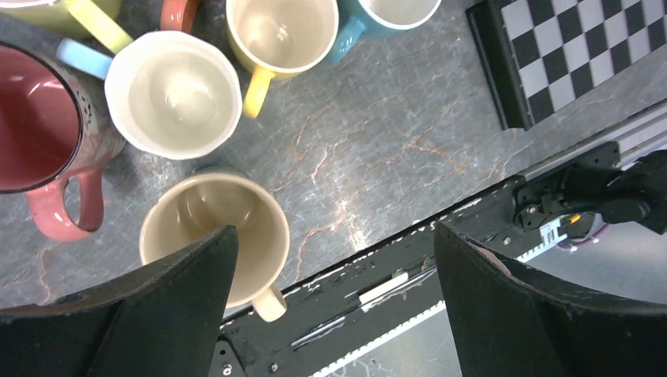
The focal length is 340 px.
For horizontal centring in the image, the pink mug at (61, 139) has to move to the right.
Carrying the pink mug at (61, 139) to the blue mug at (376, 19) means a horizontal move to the right in the frame.
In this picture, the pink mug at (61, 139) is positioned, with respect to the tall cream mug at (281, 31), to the left.
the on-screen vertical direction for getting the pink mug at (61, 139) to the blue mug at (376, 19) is up
